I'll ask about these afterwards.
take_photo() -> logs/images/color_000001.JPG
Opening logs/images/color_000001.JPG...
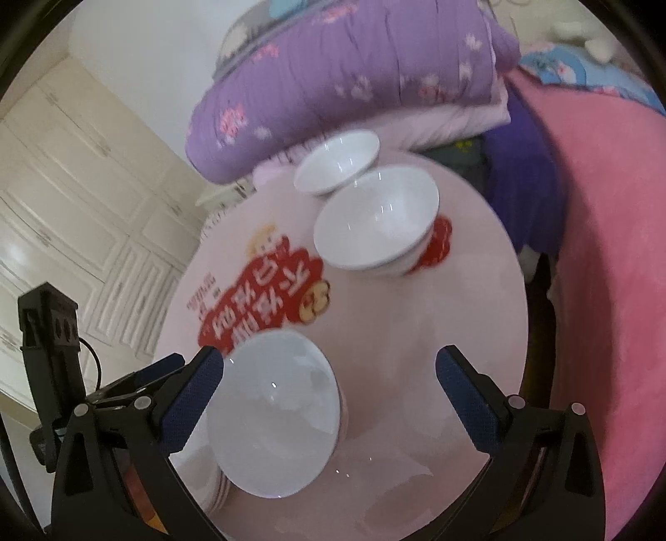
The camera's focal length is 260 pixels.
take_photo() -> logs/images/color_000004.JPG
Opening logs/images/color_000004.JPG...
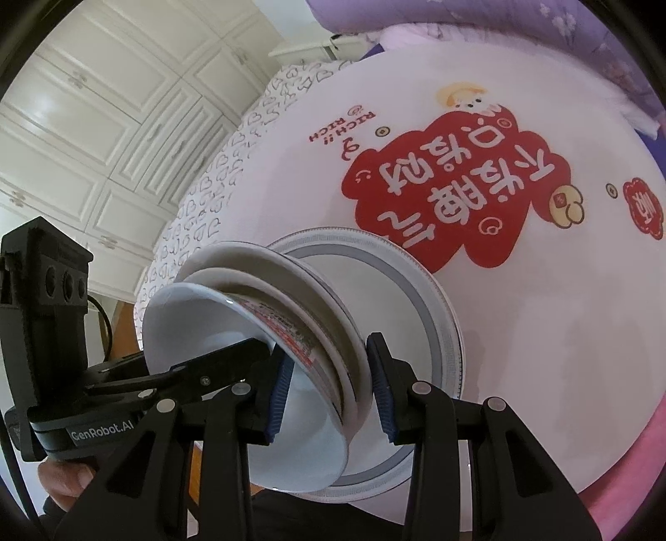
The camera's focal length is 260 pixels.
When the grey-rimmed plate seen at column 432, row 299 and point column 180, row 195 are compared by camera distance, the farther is point column 180, row 195.
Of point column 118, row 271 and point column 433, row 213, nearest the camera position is point column 433, row 213.
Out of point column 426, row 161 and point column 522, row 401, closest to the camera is point column 522, row 401.
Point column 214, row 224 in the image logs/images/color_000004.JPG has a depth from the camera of 41 inches.
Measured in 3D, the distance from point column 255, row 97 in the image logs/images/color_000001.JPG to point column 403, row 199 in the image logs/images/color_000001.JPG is 20 inches.
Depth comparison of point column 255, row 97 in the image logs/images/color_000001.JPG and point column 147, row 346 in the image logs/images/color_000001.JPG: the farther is point column 147, row 346 in the image logs/images/color_000001.JPG.
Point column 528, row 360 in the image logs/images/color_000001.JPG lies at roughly 21 inches from the camera.
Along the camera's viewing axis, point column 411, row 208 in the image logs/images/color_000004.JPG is 8 inches out.
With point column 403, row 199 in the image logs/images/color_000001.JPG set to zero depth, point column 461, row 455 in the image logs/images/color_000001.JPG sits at -4 inches.
